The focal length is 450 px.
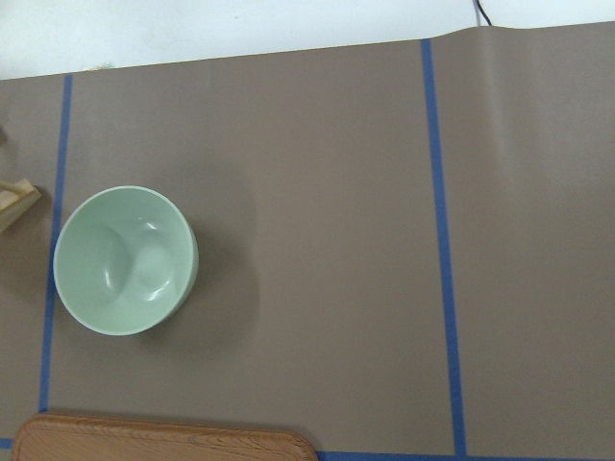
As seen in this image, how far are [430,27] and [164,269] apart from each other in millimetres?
445

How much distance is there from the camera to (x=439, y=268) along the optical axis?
0.413 m

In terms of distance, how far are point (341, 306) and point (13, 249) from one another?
35.9cm

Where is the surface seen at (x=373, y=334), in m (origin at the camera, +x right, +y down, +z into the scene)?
(0.060, 0.093, 0.411)

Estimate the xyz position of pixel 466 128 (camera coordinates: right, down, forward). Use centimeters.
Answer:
(15.4, -10.2, 43.3)

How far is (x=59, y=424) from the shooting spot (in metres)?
0.426

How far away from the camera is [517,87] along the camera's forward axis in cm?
43.2

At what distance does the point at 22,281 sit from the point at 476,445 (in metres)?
0.475

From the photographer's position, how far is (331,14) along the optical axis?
1.987ft

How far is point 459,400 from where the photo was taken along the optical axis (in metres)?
0.390

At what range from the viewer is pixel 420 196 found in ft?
1.404

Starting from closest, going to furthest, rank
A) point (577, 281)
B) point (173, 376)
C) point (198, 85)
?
point (577, 281) → point (173, 376) → point (198, 85)

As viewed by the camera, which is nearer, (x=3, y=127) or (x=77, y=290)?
(x=77, y=290)

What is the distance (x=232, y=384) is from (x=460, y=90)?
1.182ft

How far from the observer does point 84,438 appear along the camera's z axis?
16.48 inches

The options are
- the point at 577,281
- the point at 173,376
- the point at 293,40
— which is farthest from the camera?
the point at 293,40

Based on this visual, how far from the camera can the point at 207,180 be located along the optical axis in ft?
1.521

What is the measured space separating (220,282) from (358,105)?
0.227 metres

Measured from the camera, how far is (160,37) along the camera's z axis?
2.091 feet

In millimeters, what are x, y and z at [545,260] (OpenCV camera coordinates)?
(213, 25, 401)

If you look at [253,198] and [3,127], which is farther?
[3,127]

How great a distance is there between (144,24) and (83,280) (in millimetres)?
412

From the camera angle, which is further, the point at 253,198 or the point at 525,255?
the point at 253,198
